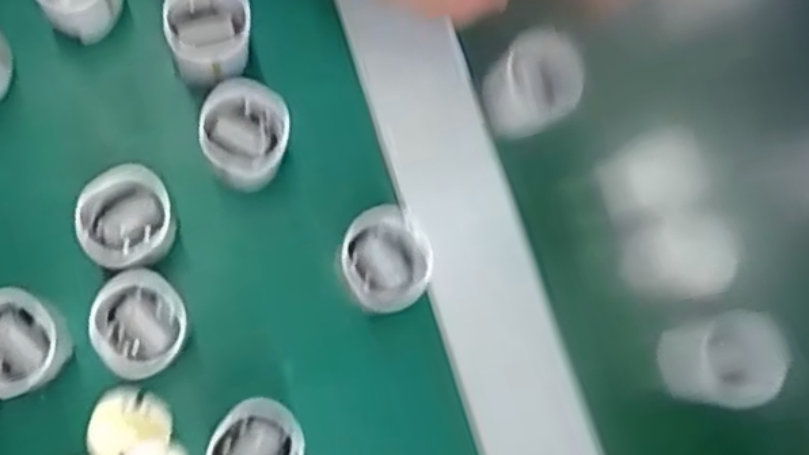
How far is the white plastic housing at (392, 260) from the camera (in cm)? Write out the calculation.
Edge pixels: (386, 204), (386, 315)
Physical size ~ 3.9 cm
Size in pixels = 315 - 204 = 111 px
Focal length ~ 880 px
Distance from the camera = focal length * physical size / size in pixels = 880 * 3.9 / 111 = 30.9 cm
